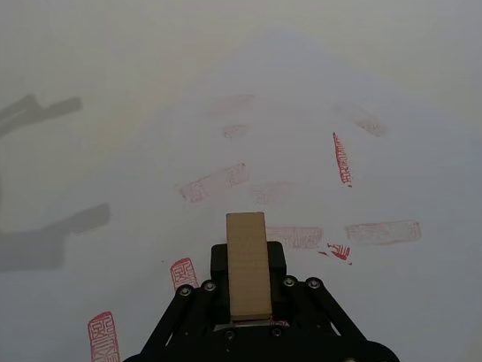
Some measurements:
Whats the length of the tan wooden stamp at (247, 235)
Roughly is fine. Tip to tip, the tan wooden stamp at (247, 235) measures about 5 cm.
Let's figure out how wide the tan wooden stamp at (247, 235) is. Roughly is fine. To grasp the tan wooden stamp at (247, 235), the gripper must open about 2 cm.
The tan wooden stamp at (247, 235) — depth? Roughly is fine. The tan wooden stamp at (247, 235) lies at roughly 16 cm from the camera.
